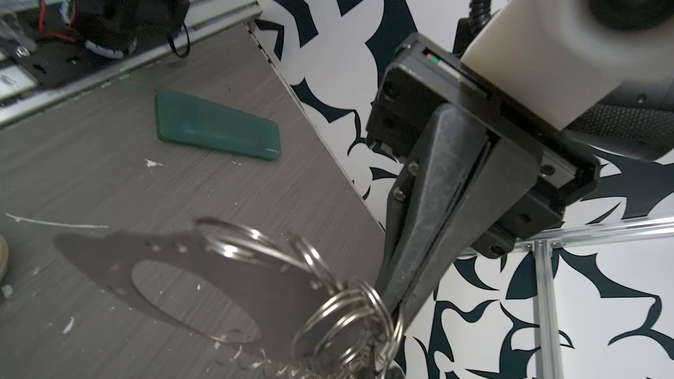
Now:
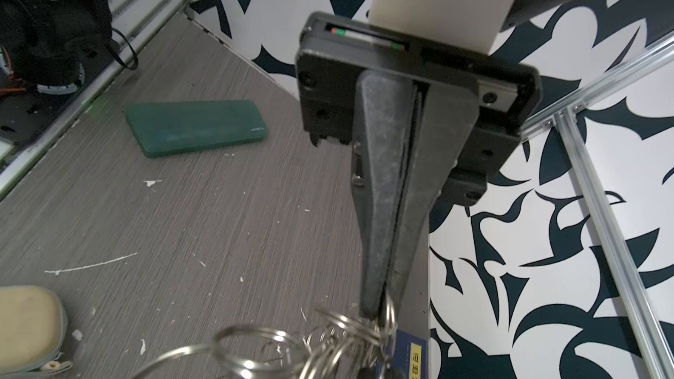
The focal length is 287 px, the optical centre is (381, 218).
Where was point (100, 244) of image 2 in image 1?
[75, 205]
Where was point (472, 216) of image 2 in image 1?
[438, 301]
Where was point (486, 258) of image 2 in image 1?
[438, 348]
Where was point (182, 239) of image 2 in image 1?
[157, 228]
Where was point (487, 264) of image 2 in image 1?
[437, 355]
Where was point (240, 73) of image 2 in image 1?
[275, 94]
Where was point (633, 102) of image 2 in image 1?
[602, 260]
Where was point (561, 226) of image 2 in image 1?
[513, 346]
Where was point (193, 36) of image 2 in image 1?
[247, 48]
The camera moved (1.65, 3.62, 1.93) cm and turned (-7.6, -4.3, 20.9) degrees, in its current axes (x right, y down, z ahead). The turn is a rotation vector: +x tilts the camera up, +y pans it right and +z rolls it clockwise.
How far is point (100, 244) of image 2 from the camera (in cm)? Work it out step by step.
Match in image 1: (75, 205)
Lens distortion: small
Corrected for the turn = (75, 205) rotated by (7.6, 4.3, -20.9) degrees = (127, 268)
Parallax in x = 127 - 100 = 27 px
Pixels from centre = 127 - 381 = -254 px
Depth = (focal length * move right - pixels from centre * move ahead) / parallax = (287 * 1.65 - (-254) * 1.93) / 27 = (473.55 - (-490.22)) / 27 = 963.77 / 27 = 35.7 cm
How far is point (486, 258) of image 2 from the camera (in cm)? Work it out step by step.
Match in image 1: (438, 348)
Lens distortion: small, but non-square pixels can throw off triangulation
Estimated depth ≈ 69.9 cm
